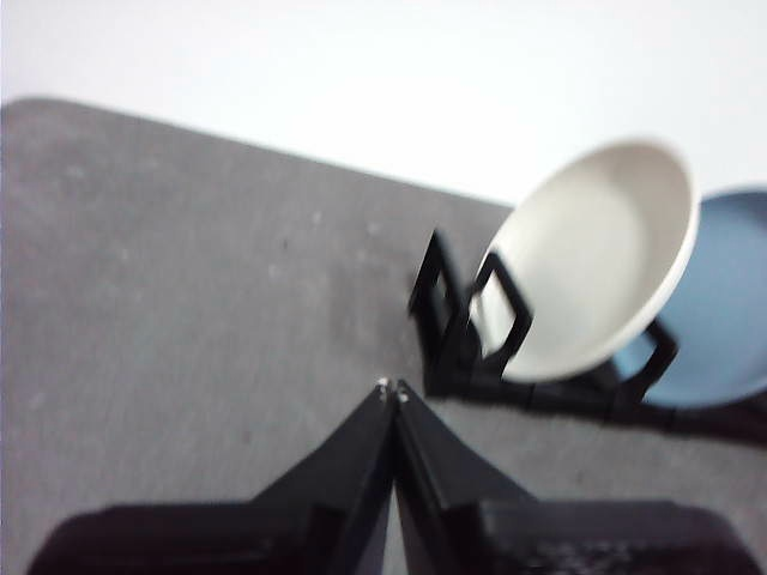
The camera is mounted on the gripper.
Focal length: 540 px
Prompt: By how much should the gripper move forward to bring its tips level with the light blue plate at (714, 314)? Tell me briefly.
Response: 291 mm.

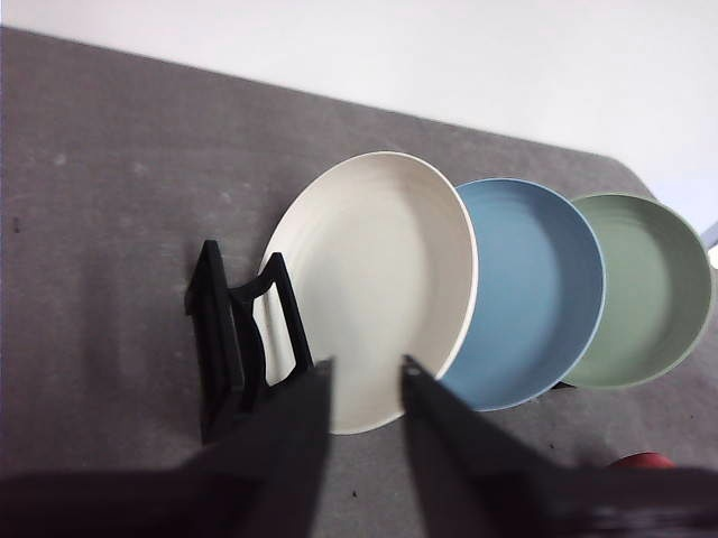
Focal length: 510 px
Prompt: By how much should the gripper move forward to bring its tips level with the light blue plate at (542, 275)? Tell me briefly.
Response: 275 mm.

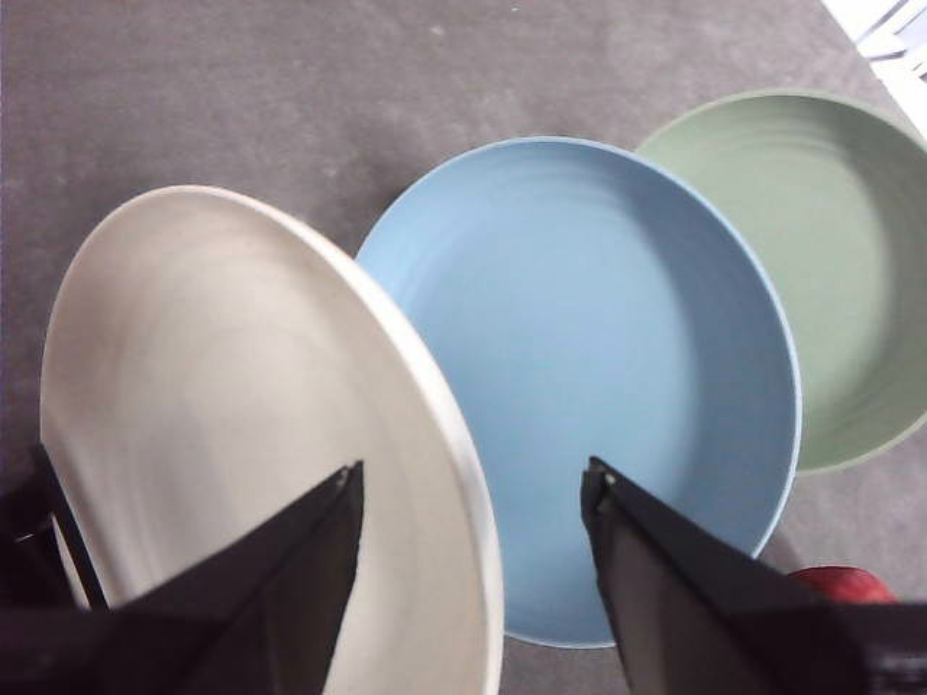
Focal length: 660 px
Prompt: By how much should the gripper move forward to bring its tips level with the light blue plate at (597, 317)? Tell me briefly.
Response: 140 mm.

